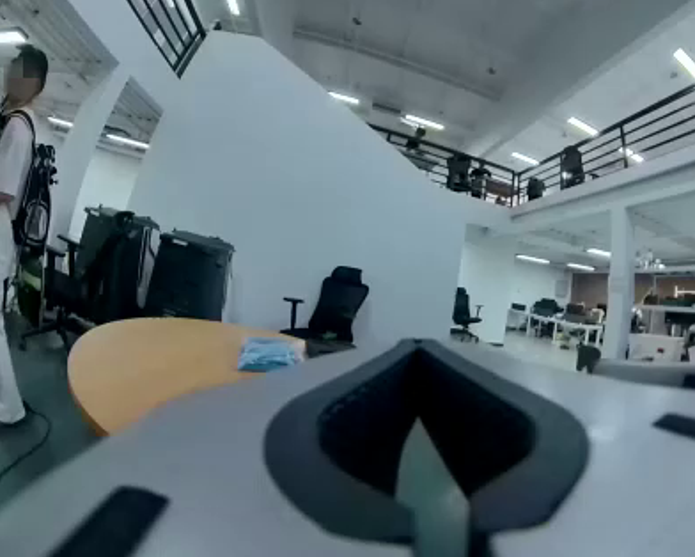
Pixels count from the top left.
How far away does the packet near (270, 357) sit from the point where this was shot? I need it in metres. Just the number. Answer: 0.96
Does pixel (327, 176) lie beyond 1 m of the camera? Yes or no? Answer: Yes
what depth is pixel (632, 84) at
I need it in metres. Just the number. Answer: 2.32
Report the depth value at pixel (328, 297). I need it in metres. Just the number. Answer: 2.71
